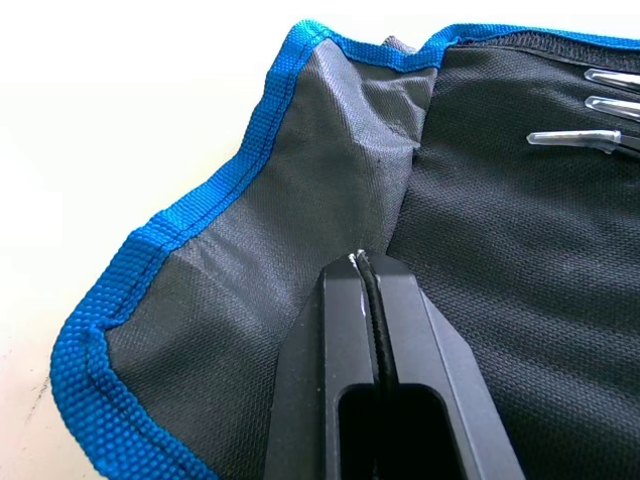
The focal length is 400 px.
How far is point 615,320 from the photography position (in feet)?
0.286

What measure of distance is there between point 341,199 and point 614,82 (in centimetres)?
10.0

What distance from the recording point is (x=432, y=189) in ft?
0.382

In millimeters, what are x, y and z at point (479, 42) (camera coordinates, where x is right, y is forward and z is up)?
(60, 149, 74)

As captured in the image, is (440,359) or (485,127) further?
(485,127)

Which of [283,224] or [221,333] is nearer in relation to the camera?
[221,333]

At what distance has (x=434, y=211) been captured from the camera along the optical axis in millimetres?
113

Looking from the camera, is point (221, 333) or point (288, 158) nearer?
point (221, 333)

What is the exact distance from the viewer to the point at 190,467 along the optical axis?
0.070 metres

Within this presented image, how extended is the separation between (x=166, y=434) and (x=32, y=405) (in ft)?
0.110

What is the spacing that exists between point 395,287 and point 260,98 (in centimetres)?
10.1

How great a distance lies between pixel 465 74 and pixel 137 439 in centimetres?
14.3

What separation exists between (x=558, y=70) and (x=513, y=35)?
2.4 centimetres

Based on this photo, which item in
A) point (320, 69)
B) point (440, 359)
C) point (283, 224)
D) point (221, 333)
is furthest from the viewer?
point (320, 69)

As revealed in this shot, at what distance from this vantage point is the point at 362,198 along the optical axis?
10.9 cm

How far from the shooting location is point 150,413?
0.247ft

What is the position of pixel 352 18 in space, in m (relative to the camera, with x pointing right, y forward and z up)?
(0.014, 0.178, 0.100)

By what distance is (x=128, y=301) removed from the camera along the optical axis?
3.45 inches

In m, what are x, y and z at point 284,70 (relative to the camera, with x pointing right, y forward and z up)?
(-0.013, 0.139, 0.059)

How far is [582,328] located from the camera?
88mm

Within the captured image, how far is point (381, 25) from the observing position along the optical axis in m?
0.171

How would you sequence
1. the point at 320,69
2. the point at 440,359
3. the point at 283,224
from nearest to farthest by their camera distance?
the point at 440,359
the point at 283,224
the point at 320,69

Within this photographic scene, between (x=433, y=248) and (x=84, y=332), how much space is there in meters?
0.084
